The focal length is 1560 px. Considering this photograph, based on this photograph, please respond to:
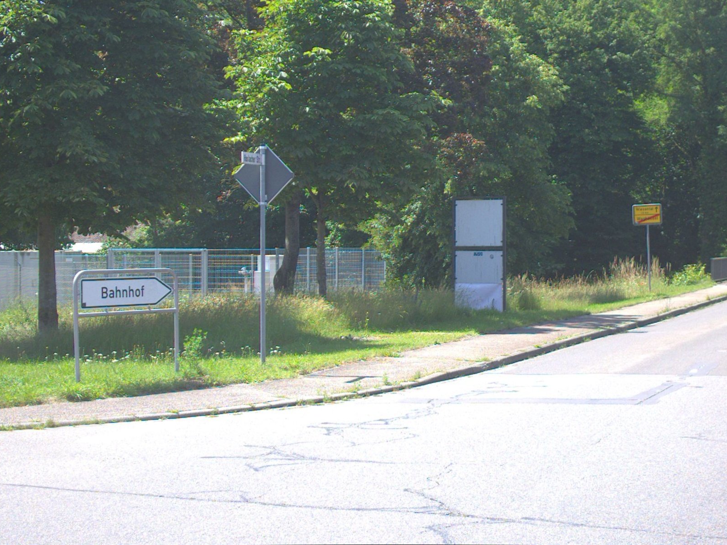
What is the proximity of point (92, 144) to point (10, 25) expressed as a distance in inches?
82.6

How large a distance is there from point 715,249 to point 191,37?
173 feet

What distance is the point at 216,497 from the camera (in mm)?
9926

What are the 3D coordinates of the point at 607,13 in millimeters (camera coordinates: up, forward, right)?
(11825, 71366, 11200)

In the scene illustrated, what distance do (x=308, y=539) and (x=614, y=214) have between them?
217 feet

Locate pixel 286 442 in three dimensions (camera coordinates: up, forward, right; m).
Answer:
(-1.38, 12.77, -0.63)

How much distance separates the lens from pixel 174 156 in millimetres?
25822

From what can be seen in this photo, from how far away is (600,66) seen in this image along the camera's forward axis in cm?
7145

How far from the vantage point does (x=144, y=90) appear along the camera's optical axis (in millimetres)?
25013

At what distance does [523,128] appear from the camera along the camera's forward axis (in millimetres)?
48726

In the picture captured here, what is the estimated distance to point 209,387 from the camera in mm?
17857

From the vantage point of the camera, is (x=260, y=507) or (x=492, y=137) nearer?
(x=260, y=507)

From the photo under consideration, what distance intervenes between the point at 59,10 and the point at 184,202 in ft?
13.0

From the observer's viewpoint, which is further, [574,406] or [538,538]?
[574,406]

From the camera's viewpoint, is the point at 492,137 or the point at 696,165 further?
the point at 696,165

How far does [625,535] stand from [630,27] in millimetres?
63856

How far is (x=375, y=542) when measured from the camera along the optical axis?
322 inches

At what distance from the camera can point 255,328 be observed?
2396 cm

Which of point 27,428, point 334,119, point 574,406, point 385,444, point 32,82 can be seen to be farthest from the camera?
point 334,119

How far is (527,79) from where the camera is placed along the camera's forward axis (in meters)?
48.3

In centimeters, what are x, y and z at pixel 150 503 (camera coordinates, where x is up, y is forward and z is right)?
(-143, 971, -133)

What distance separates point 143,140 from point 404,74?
6.79m

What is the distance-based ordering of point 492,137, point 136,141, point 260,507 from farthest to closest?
point 492,137 > point 136,141 > point 260,507
